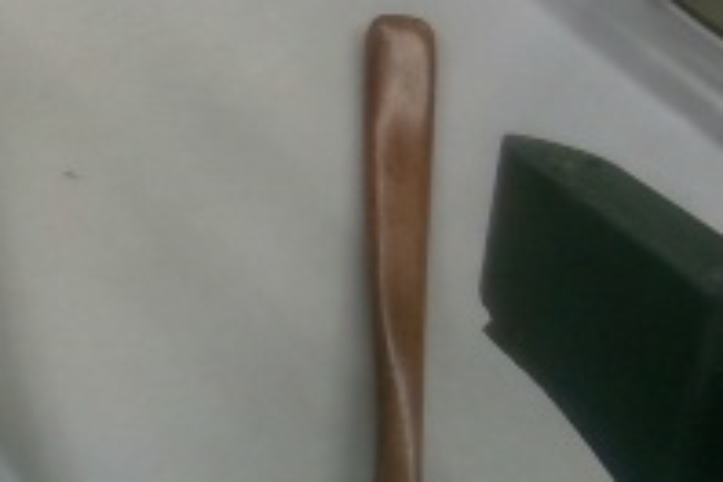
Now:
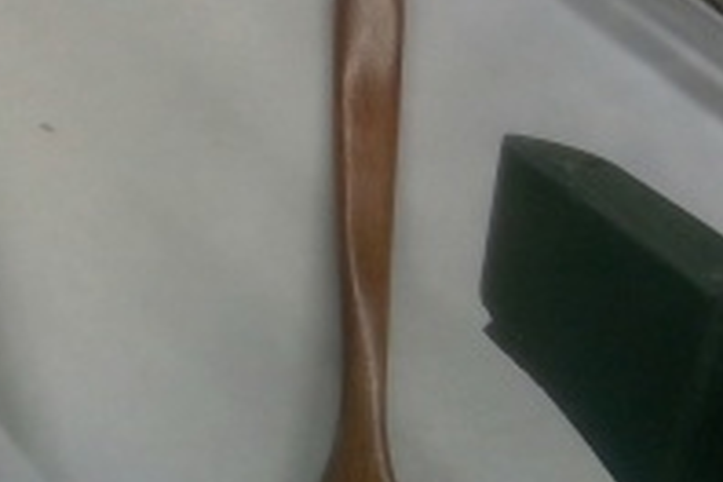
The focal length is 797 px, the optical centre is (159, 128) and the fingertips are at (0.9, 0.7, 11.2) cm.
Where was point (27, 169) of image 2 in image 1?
[50, 217]
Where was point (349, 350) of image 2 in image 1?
[384, 414]
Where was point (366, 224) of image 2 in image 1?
[400, 282]
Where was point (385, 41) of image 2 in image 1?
[417, 90]
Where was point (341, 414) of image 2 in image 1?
[375, 477]
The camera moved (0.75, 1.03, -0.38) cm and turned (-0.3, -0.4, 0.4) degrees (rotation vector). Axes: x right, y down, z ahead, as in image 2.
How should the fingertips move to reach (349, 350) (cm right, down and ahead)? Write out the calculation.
Same point in image 1: (384, 414)
Lens distortion: small
With the camera's turn undone = (384, 414) rotated by (0.3, 0.4, -0.4) degrees = (392, 408)
Disparity in y = 408 − 350 = 58 px
Pixels from centre = 408 − 128 = 280 px
Depth = (focal length × move down − pixels from centre × move ahead) ÷ disparity = (797 × 1.03 − 280 × (-0.38)) ÷ 58 = (820.91 − (-106.4)) ÷ 58 = 927.31 ÷ 58 = 16.0 cm
Right of the camera = (x − centre x) × depth ÷ focal length = (349 − 159) × 16.0 ÷ 797 = 3.8 cm
Down from the camera = (y − centre y) × depth ÷ focal length = (350 − 128) × 16.0 ÷ 797 = 4.5 cm
Offset = (right, down, depth) − fingertips = (3.8, 4.5, 16.0) − (0.9, 0.7, 11.2) = (2.9, 3.8, 4.8) cm
Is that point where the fingertips would close? no
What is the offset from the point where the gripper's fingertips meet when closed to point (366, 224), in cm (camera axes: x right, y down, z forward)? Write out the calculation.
Same point in image 1: (400, 282)
Lens distortion: small
With the camera's turn undone = (400, 282) rotated by (0.3, 0.4, -0.4) degrees = (407, 276)
Disparity in y = 276 − 224 = 52 px
Pixels from centre = 276 − 128 = 148 px
Depth = (focal length × move down − pixels from centre × move ahead) ÷ disparity = (797 × 1.03 − 148 × (-0.38)) ÷ 52 = (820.91 − (-56.24)) ÷ 52 = 877.15 ÷ 52 = 16.9 cm
Right of the camera = (x − centre x) × depth ÷ focal length = (366 − 159) × 16.9 ÷ 797 = 4.4 cm
Down from the camera = (y − centre y) × depth ÷ focal length = (224 − 128) × 16.9 ÷ 797 = 2.0 cm
Offset = (right, down, depth) − fingertips = (4.4, 2.0, 16.9) − (0.9, 0.7, 11.2) = (3.5, 1.3, 5.7) cm
Is that point where the fingertips would close? no
